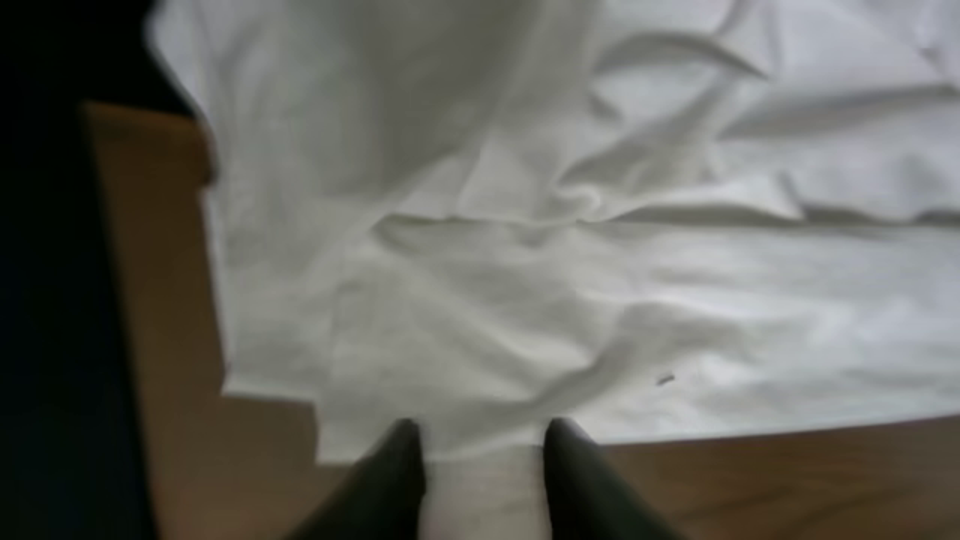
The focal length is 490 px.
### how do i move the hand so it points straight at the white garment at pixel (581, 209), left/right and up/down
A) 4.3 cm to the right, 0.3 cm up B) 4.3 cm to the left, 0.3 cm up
A)

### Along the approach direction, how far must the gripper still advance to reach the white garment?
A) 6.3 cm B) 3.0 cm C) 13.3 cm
C)

